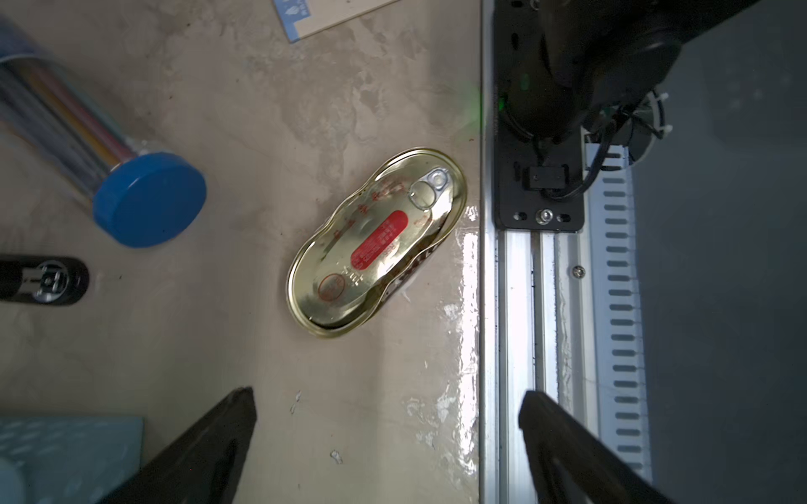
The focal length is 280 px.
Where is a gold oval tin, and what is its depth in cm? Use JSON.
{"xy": [393, 221], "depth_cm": 19.4}
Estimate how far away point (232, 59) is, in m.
0.240
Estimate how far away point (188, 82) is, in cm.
23.6
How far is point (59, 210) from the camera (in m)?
0.220
